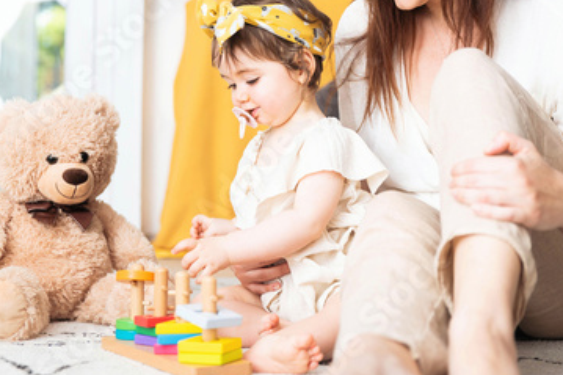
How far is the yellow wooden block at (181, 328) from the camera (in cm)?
97.3
